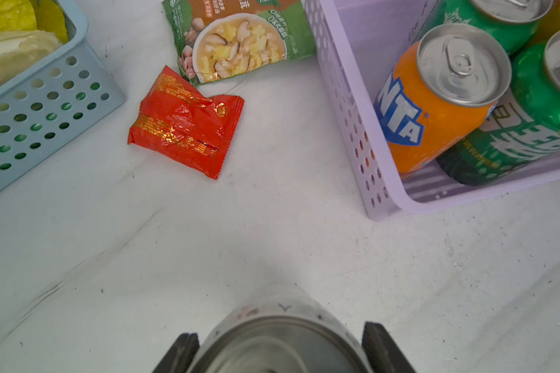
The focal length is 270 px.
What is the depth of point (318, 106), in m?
0.276
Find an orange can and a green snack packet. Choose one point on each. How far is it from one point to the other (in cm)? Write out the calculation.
Orange can: at (447, 82), depth: about 15.3 cm
Green snack packet: at (238, 24), depth: about 28.8 cm
Offset in the image plane: about 16.9 cm
Depth offset = 28.8 - 15.3 = 13.5 cm
Distance = sqrt(offset in the image plane^2 + depth offset^2) = sqrt(16.9^2 + 13.5^2) = 21.6 cm
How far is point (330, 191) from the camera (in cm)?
25.3
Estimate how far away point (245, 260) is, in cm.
23.9
